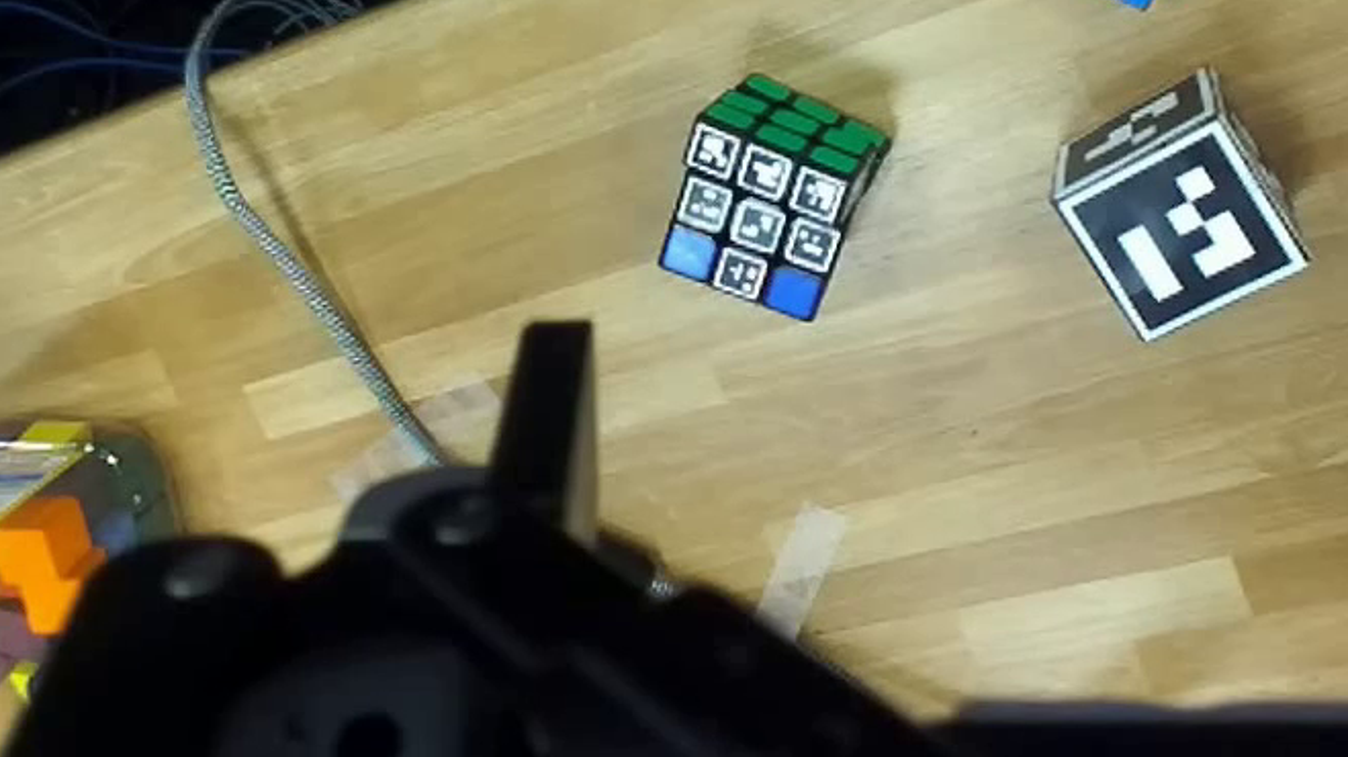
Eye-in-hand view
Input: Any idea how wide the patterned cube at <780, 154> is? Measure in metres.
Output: 0.058
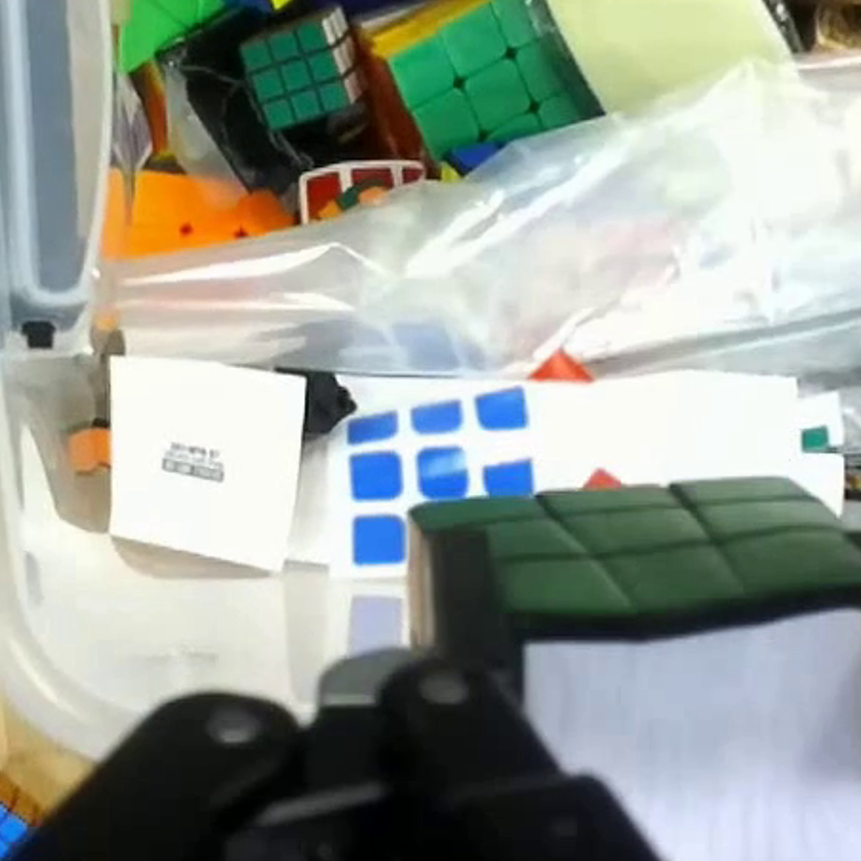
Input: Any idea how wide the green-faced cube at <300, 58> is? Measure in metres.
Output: 0.035
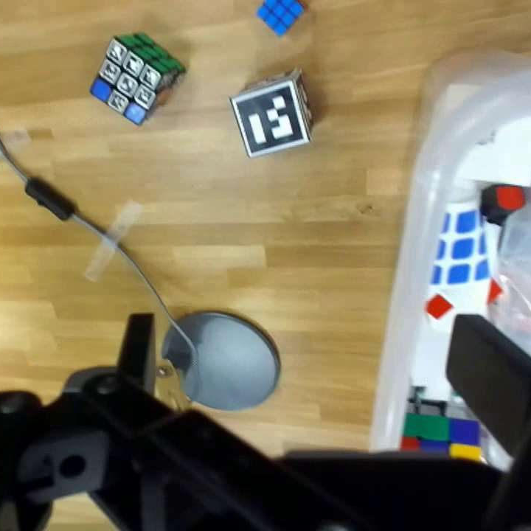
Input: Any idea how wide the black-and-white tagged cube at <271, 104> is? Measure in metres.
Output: 0.061
